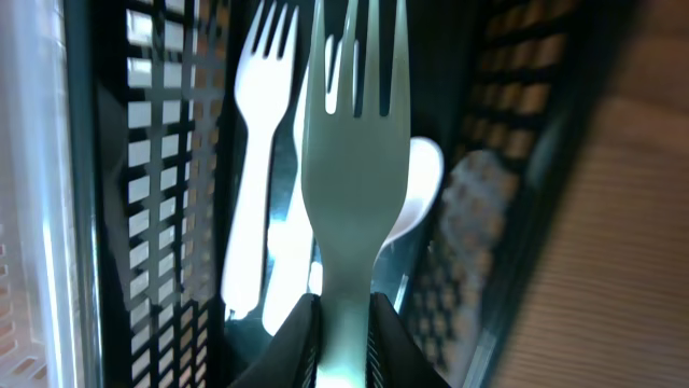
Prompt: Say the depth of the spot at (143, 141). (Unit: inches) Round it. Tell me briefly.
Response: The z-distance from the camera to the spot at (143, 141) is 4 inches.

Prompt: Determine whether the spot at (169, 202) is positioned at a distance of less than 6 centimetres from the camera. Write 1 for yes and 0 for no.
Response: 0

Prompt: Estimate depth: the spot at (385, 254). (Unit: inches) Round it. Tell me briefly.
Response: Looking through the camera, the spot at (385, 254) is about 7 inches away.

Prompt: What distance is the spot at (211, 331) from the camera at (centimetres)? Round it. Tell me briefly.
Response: The camera sees the spot at (211, 331) at a depth of 19 centimetres.

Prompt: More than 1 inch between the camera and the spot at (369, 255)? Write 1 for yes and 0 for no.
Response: 1

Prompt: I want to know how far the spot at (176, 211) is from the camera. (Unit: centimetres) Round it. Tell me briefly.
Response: Along the camera's viewing axis, the spot at (176, 211) is 14 centimetres out.

